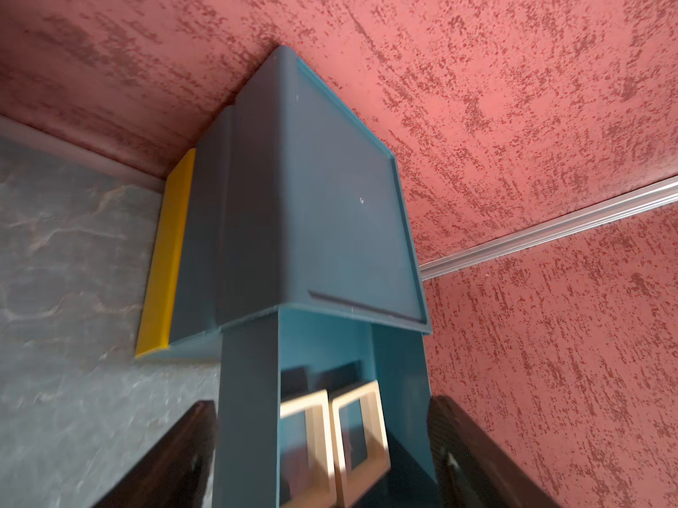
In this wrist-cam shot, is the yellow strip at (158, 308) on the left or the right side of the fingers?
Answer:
From the hand's current position, the yellow strip is to the left.
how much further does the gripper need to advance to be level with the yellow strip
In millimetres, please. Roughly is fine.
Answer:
Only counting the approach direction, the yellow strip is forward of the fingertip plane by 150 mm.
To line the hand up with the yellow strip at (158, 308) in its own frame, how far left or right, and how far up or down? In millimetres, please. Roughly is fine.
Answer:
To center the yellow strip at (158, 308) on the tool axis, the gripper moves 150 mm left and 77 mm down.
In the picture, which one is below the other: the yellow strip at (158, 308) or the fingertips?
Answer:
The fingertips appear below the yellow strip at (158, 308) in the picture.
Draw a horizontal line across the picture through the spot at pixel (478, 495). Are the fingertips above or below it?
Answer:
In the picture, the fingertips are above the spot at pixel (478, 495).
